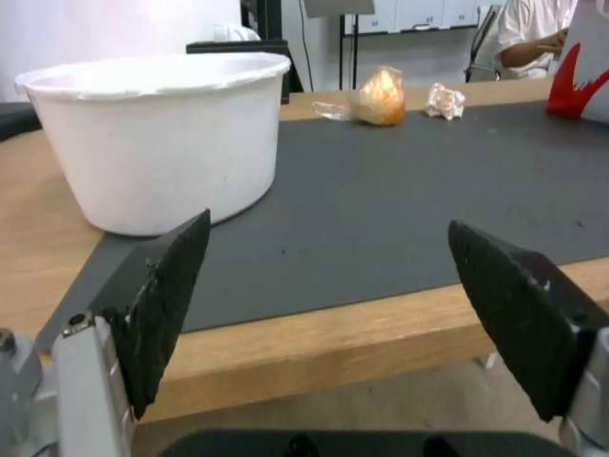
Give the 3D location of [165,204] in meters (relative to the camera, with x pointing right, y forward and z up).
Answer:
(-0.104, 0.232, 0.014)

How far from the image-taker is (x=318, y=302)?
0.625ft

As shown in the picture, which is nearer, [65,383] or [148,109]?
[65,383]

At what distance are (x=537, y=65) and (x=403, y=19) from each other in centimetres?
127.0

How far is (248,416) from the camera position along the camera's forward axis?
1029mm

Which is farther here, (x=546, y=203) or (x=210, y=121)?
(x=546, y=203)

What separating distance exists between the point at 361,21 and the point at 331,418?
247.4 cm

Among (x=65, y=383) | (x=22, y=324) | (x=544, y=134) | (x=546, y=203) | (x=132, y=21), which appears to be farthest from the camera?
(x=132, y=21)

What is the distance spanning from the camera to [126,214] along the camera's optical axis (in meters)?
0.24

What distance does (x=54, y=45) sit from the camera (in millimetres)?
661

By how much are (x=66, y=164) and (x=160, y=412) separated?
170 millimetres

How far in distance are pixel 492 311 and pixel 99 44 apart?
2.737ft

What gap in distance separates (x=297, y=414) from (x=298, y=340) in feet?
3.15

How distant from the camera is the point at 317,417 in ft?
3.37

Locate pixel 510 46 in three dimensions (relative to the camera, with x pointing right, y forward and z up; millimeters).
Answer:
(1258, 1824, 820)

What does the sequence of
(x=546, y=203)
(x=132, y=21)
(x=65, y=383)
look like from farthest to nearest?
1. (x=132, y=21)
2. (x=546, y=203)
3. (x=65, y=383)

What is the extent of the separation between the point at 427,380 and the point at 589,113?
33.26 inches

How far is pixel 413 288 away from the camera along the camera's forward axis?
0.648 ft

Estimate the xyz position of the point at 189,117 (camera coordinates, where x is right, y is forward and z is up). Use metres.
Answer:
(-0.077, 0.209, 0.057)

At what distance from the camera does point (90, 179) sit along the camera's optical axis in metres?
0.23

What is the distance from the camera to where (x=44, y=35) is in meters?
0.65

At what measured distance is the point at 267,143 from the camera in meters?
0.28

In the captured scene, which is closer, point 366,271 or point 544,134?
point 366,271
